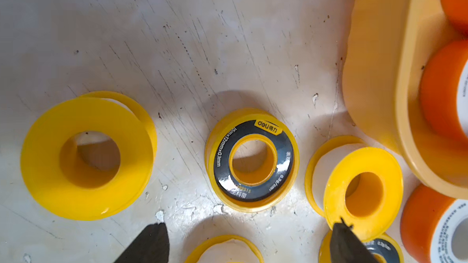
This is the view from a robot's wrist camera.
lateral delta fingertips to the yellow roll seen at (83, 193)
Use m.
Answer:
0.075m to the left
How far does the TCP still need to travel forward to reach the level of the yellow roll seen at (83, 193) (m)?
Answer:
About 0.030m
